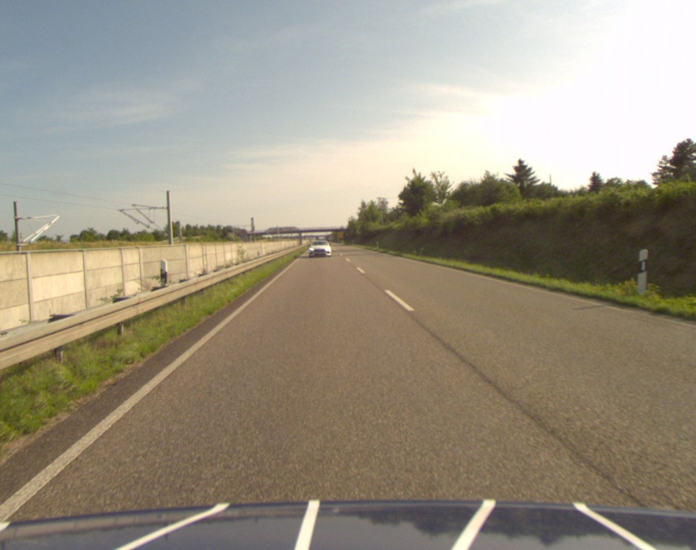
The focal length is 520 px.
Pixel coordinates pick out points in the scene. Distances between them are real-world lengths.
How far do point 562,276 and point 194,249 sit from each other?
28353mm

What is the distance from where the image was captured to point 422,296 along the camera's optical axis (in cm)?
1453

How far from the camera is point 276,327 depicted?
388 inches

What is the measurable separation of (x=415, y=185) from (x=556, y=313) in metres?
54.1

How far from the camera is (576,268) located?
19.0 meters

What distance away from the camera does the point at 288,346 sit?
8.14 m

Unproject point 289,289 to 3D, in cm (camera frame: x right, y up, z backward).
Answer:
(-203, -46, -1710)

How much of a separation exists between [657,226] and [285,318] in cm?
1363

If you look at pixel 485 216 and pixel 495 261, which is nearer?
pixel 495 261

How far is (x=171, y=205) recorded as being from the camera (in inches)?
1591

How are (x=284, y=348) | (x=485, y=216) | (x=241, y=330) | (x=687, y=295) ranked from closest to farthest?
(x=284, y=348) → (x=241, y=330) → (x=687, y=295) → (x=485, y=216)

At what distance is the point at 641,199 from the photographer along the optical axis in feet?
68.7

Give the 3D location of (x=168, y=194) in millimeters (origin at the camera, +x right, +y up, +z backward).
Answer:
(-14528, 6494, -40277)

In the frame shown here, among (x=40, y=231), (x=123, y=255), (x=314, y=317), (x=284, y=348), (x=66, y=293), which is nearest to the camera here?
(x=284, y=348)

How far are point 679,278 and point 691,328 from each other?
632cm

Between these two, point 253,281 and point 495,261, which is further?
point 495,261

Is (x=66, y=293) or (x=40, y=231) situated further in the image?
(x=40, y=231)

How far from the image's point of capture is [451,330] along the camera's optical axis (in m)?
9.47

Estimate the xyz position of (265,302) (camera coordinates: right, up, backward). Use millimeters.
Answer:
(-2239, -718, -13625)

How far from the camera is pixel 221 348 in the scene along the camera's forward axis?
8.08 metres

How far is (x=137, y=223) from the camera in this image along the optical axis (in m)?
39.8

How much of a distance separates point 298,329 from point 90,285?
2000 centimetres

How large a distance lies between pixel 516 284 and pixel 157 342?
1127 centimetres
